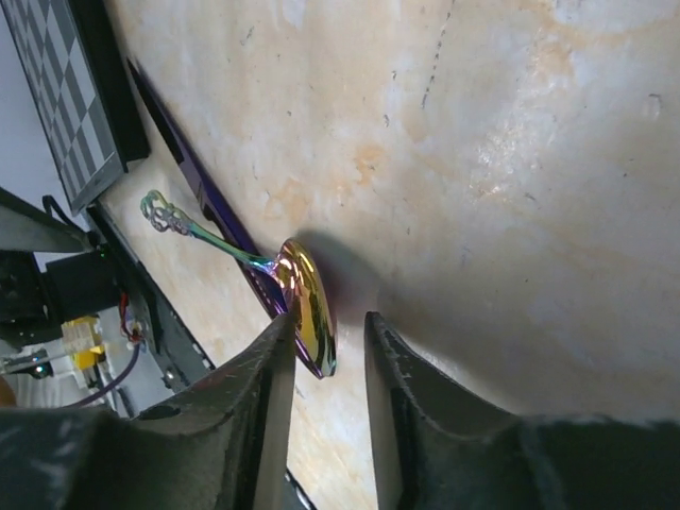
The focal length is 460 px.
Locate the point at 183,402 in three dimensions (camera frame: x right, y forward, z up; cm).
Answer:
(-2.7, 7.9, -2.5)

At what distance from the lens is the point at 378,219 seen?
0.138 metres

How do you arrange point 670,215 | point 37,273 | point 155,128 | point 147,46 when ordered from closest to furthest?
1. point 670,215
2. point 147,46
3. point 155,128
4. point 37,273

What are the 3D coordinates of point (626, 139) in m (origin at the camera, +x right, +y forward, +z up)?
(0.050, 0.079, 0.020)

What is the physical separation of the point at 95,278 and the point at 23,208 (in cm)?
27.3

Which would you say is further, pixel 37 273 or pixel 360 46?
pixel 37 273

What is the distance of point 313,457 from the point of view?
0.768 ft

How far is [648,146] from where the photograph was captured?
7.6 cm

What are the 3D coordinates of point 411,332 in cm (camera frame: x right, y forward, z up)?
(2.2, 14.1, -2.4)

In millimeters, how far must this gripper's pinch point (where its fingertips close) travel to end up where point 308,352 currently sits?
32

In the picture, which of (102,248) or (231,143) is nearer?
(231,143)

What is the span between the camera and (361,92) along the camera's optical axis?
0.128 m

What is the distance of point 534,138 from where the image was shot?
92 mm

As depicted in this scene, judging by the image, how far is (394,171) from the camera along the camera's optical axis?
0.414 ft

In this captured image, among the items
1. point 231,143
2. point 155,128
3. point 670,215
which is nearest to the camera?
point 670,215

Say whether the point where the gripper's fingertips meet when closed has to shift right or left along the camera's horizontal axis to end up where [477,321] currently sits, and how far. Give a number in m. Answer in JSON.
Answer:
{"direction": "right", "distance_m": 0.039}

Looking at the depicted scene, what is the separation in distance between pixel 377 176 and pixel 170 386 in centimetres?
38.9

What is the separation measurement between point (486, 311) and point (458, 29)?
0.066 m

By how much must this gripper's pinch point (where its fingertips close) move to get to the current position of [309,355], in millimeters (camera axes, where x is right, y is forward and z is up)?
(-8, 28, -17)

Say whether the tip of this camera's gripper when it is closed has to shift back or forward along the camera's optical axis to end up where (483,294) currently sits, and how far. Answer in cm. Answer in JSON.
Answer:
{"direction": "back", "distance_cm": 3.4}

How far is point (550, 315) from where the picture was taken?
10.1 cm

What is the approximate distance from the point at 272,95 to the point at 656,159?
0.124 m

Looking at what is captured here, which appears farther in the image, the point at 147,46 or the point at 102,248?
the point at 102,248

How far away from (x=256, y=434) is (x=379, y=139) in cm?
8.5

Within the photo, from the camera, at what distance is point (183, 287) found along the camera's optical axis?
0.334 m

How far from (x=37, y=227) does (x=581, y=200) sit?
0.706 feet

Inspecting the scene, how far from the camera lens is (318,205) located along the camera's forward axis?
0.161m
